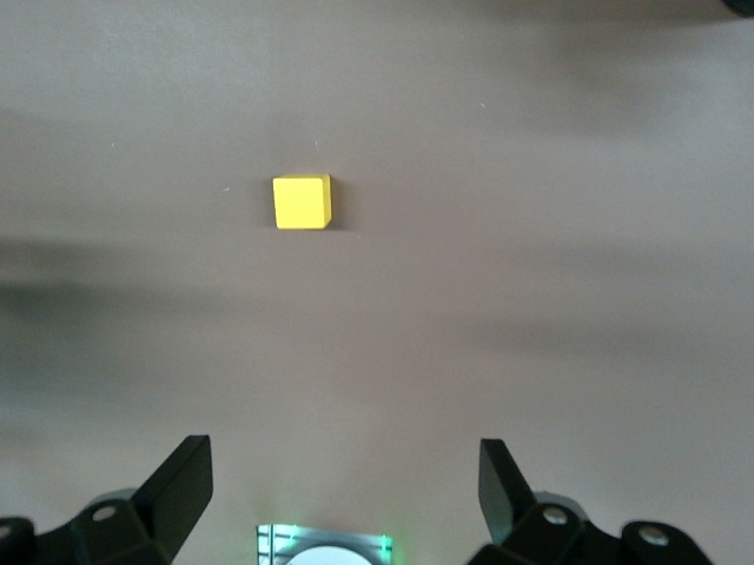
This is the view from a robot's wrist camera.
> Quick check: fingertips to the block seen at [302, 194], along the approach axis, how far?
30.3 centimetres along the approach axis.
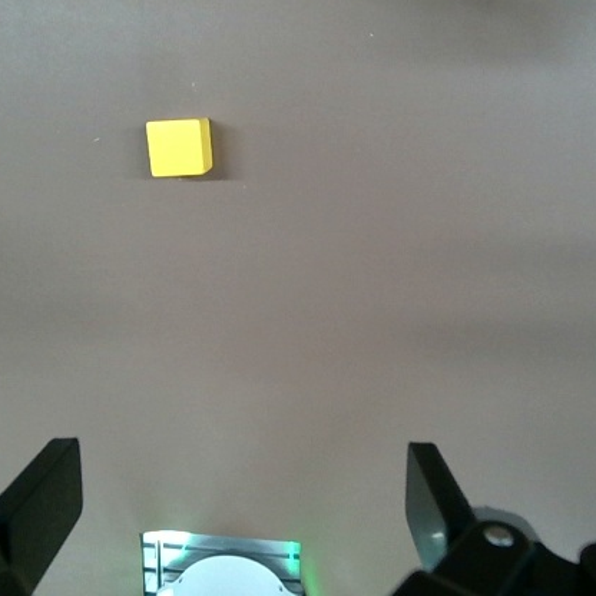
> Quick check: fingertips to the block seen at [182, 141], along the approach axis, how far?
35.6 centimetres along the approach axis.
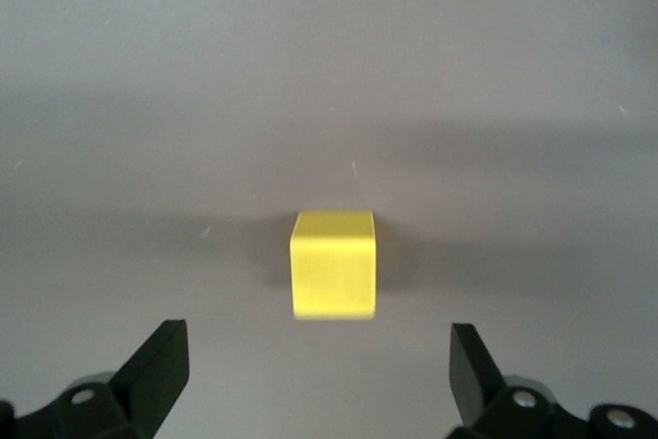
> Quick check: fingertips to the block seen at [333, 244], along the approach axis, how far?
9.5 centimetres along the approach axis.
